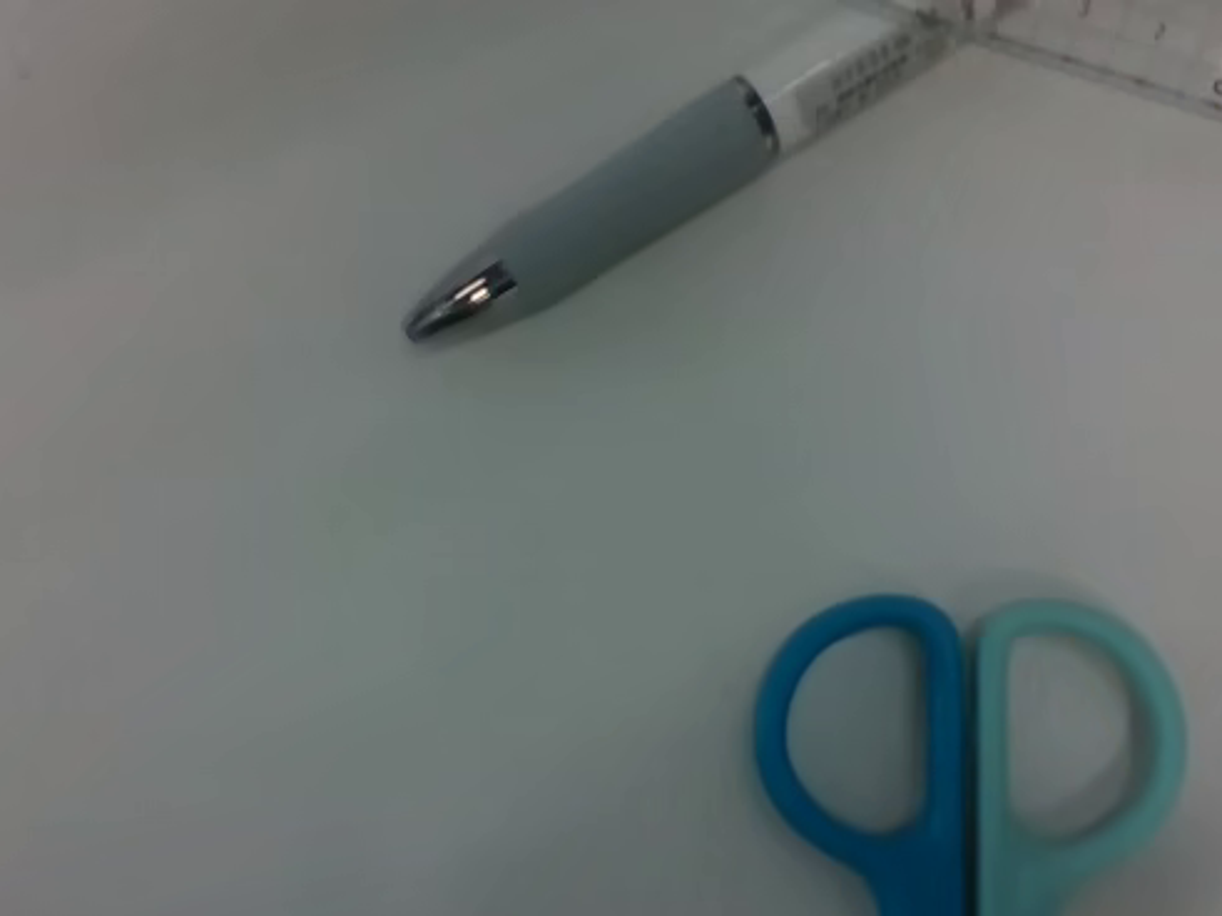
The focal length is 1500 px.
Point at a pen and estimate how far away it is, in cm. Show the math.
Position in the image: (854, 56)
Endpoints: (647, 133), (698, 213)
Size in the image = √((698 - 647)² + (213 - 133)²) = 95 px
True size ≈ 1.2 cm
Distance from the camera = focal length · true size / size in the image = 1500 · 1.2 / 95 = 18.9 cm
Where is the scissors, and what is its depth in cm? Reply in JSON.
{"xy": [971, 884], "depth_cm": 19.1}
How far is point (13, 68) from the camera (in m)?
0.22
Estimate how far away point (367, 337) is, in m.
0.21
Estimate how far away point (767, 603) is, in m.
0.20
